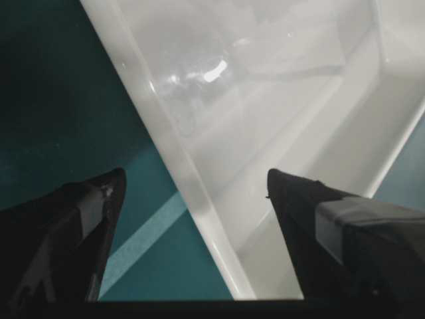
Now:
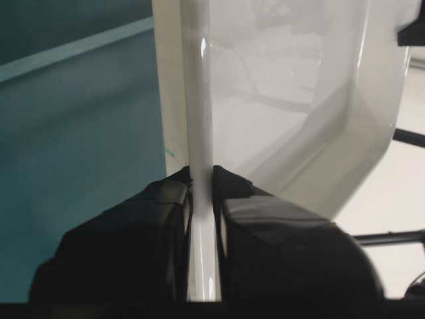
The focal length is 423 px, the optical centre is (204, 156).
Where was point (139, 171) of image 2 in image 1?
[388, 189]
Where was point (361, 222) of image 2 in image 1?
out of view
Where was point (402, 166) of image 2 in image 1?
out of view
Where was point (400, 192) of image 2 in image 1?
out of view
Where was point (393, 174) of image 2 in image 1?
out of view
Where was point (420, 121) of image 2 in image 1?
out of view
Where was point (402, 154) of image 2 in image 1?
out of view
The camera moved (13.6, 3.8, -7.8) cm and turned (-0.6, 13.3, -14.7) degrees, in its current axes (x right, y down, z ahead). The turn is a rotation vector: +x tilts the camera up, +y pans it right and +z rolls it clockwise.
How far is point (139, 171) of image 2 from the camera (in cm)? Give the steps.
Match in image 1: (388, 189)
Lens distortion: small
With the camera's turn undone = (388, 189) rotated by (0.6, -13.3, 14.7) degrees = (268, 213)
Parallax in x = 268 − 139 = 129 px
Pixels from centre = 268 − 204 = 64 px
Depth = (focal length × move right − pixels from centre × move ahead) / parallax = (423 × 13.6 − 64 × (-7.8)) / 129 = (5752.8 − (-499.2)) / 129 = 6252 / 129 = 48.5 cm
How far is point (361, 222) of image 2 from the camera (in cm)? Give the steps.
Match in image 1: out of view, so can't triangulate
Estimated depth ≈ 144.5 cm
